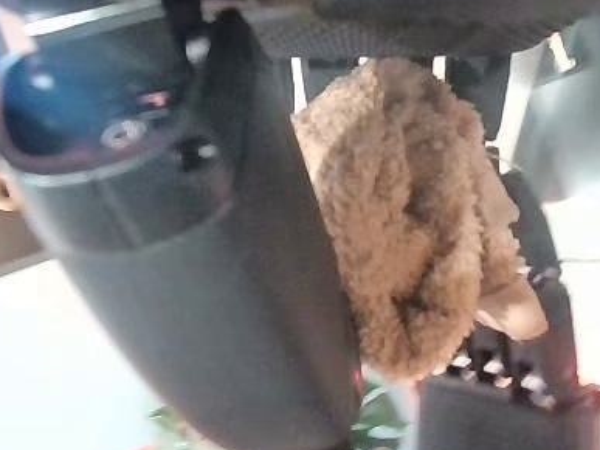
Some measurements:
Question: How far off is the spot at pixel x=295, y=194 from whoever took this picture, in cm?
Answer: 6.9 cm

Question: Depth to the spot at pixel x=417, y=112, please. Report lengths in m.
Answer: 0.103 m

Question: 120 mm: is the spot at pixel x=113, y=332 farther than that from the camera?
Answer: no

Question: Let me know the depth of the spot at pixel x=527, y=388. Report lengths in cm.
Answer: 17.5 cm

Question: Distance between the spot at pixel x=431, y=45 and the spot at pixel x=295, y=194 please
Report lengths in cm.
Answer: 3.9 cm

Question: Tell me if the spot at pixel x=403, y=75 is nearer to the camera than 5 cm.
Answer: no

